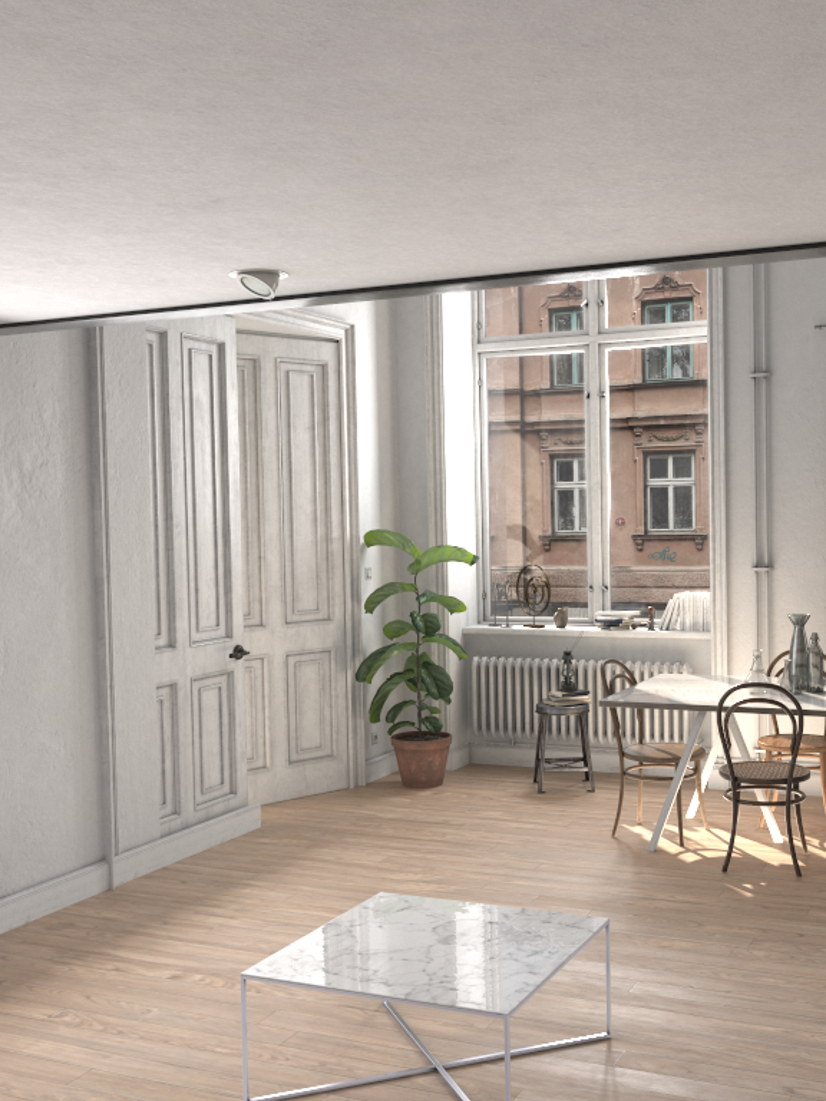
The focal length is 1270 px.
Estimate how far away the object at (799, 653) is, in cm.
661.9
